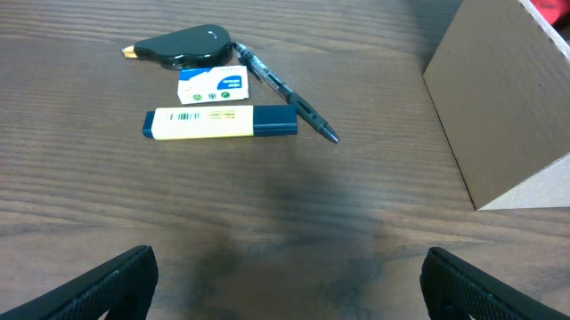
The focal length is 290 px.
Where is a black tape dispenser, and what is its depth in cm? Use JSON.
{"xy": [194, 47], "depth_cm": 25.3}
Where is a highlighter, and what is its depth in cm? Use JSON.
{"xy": [194, 123], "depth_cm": 21.5}
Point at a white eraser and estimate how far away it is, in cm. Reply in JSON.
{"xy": [208, 84], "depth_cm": 23.3}
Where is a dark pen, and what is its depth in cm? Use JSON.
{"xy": [250, 60], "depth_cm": 25.9}
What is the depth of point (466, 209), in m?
0.201
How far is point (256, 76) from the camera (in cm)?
25.9
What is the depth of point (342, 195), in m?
0.204
